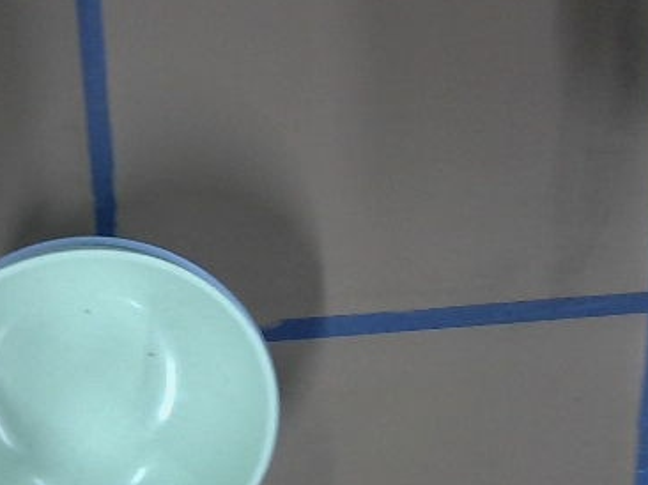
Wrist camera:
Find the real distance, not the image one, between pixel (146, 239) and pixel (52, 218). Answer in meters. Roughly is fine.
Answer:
I get 0.04 m.
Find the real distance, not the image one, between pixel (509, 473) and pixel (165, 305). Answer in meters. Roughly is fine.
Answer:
I get 0.20 m.
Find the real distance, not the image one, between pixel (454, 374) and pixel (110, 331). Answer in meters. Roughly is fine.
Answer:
I get 0.17 m.
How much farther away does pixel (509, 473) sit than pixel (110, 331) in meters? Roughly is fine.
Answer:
Something like 0.06 m.
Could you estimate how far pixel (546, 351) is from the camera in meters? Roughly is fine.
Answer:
Estimated at 0.41 m.
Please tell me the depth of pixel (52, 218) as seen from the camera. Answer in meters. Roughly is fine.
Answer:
I'd say 0.37 m.
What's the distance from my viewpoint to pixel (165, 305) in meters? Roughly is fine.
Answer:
The camera is 0.35 m from pixel (165, 305).
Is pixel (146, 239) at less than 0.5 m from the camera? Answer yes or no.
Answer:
Yes
